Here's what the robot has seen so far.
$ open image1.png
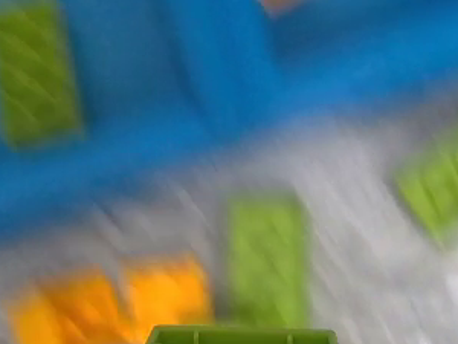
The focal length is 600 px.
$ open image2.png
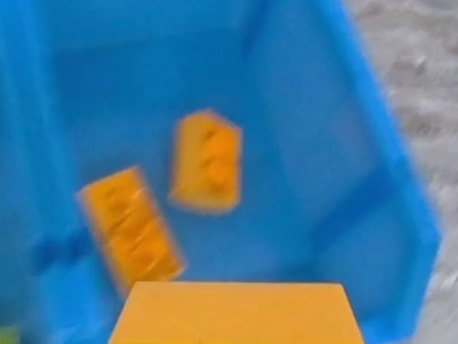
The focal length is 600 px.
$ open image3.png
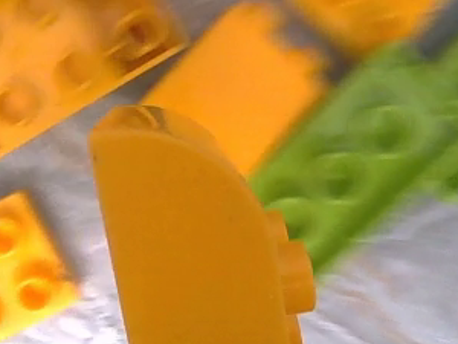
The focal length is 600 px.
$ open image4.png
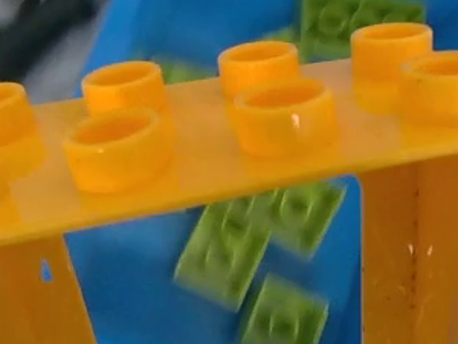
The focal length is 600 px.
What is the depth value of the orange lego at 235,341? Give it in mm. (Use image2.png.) 73 millimetres
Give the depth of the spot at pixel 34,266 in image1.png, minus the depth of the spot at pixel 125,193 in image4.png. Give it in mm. 201 millimetres
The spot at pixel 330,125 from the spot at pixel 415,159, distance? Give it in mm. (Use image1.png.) 40 millimetres
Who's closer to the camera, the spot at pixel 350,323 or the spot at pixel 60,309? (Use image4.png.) the spot at pixel 60,309
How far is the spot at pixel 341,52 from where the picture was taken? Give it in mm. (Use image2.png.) 282 millimetres
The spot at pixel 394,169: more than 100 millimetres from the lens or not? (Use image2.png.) yes
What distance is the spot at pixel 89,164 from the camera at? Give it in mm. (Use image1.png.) 206 millimetres
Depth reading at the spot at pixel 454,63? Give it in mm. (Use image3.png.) 157 millimetres
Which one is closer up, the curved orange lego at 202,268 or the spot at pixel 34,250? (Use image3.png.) the curved orange lego at 202,268
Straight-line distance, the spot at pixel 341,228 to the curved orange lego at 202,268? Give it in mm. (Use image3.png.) 88 millimetres
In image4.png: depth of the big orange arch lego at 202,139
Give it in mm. 62 millimetres
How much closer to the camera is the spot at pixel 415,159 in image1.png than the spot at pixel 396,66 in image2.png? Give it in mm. 161 millimetres
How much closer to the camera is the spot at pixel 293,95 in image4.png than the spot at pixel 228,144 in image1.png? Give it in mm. 154 millimetres
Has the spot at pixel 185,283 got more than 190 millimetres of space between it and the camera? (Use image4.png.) yes
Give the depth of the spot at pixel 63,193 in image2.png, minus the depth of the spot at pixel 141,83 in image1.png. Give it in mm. -43 millimetres
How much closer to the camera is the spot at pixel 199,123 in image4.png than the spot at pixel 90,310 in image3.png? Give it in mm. 95 millimetres
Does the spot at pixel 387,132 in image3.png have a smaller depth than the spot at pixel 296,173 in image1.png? yes
